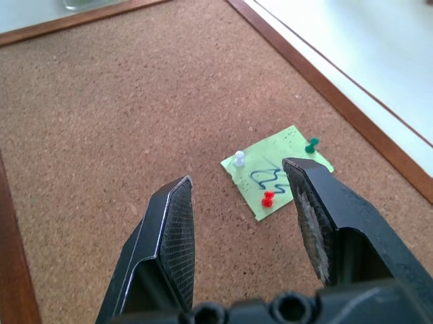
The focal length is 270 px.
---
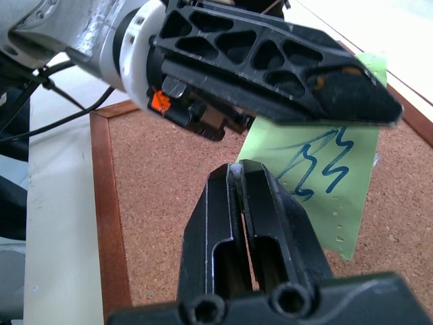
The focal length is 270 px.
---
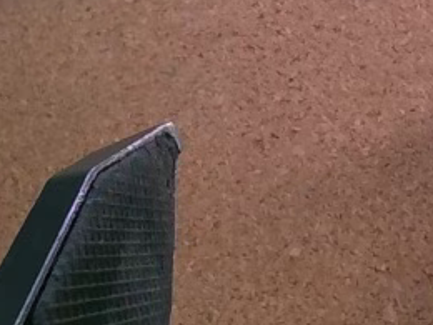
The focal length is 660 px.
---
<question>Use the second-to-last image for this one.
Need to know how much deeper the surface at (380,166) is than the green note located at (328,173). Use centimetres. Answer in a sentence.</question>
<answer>The depth of the surface at (380,166) exceeds that of the green note located at (328,173) by 11.9 cm.</answer>
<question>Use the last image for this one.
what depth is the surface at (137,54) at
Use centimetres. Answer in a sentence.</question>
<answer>The camera's distance to the surface at (137,54) comes out to 26.7 cm.</answer>
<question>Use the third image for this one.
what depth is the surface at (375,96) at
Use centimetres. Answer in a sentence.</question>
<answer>The depth of the surface at (375,96) is 23.7 cm.</answer>
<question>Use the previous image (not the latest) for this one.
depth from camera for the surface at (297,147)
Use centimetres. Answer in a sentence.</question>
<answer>Judging by eye, the surface at (297,147) is 10.0 cm from the camera.</answer>
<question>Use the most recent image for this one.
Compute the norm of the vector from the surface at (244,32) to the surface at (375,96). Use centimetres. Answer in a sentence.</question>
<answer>The surface at (244,32) and the surface at (375,96) are 6.1 cm apart.</answer>
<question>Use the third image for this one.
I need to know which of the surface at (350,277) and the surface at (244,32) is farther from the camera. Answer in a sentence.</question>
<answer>Looking at the surface at (350,277) and the surface at (244,32), the one further back is the surface at (244,32).</answer>
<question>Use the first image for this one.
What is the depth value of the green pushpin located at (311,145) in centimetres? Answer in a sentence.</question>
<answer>The depth of the green pushpin located at (311,145) is 21.3 cm.</answer>
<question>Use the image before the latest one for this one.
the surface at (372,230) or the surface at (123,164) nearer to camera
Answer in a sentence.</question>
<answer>In the comparison between the surface at (372,230) and the surface at (123,164), the closer to the camera is the surface at (372,230).</answer>
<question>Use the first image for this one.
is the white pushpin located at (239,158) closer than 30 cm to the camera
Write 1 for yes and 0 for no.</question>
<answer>1</answer>
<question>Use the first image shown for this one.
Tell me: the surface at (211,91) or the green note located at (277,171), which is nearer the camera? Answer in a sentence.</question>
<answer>Out of the surface at (211,91) and the green note located at (277,171), closest to the camera is the green note located at (277,171).</answer>
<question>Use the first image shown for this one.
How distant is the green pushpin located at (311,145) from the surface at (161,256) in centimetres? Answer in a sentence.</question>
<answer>As the crow flies, the surface at (161,256) to the green pushpin located at (311,145) is 17.8 cm.</answer>
